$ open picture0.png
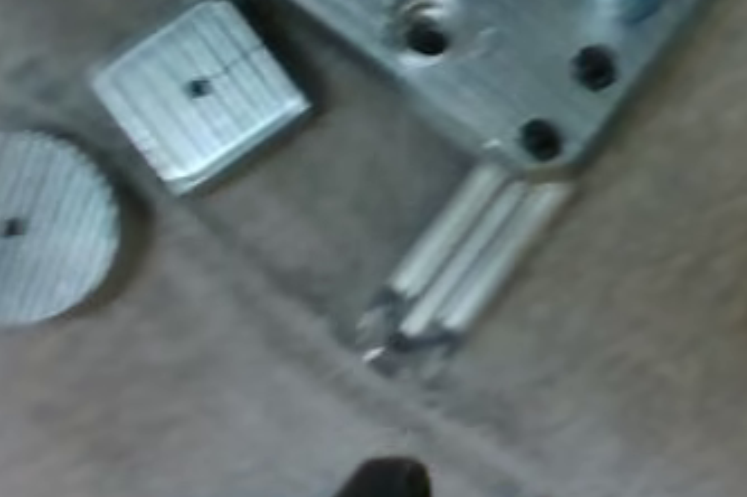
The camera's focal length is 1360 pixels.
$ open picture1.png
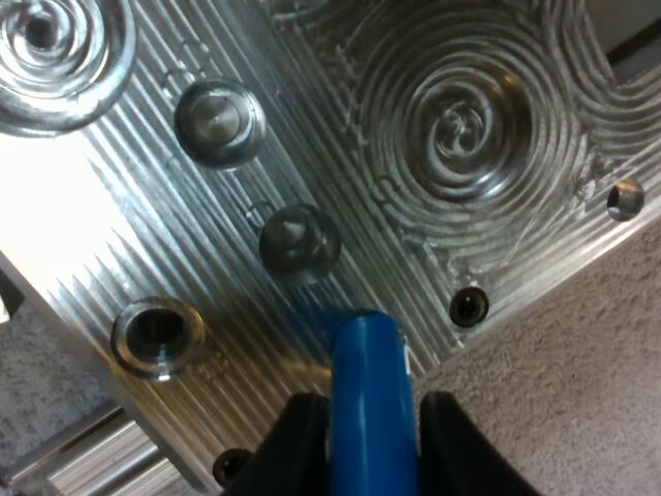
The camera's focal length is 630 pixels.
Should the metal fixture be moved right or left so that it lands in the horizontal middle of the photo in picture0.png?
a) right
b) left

a)

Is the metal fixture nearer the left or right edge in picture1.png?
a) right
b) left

b)

